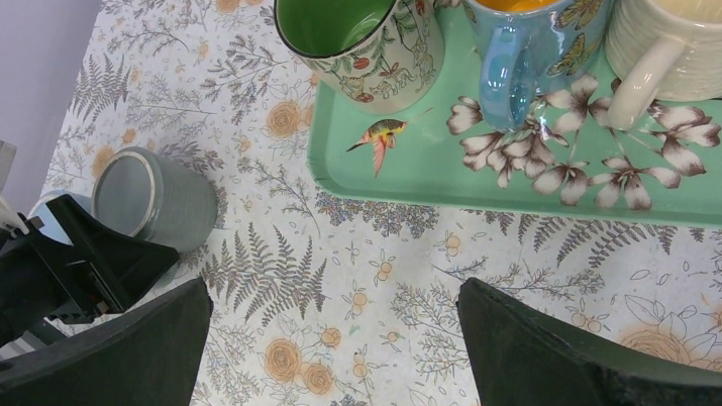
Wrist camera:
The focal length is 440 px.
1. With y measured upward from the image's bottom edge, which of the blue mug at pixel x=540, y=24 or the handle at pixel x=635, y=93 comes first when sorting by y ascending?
The handle.
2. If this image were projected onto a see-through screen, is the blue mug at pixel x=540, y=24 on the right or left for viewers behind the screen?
Left.
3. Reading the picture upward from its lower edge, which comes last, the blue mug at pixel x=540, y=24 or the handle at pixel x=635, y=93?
The blue mug.
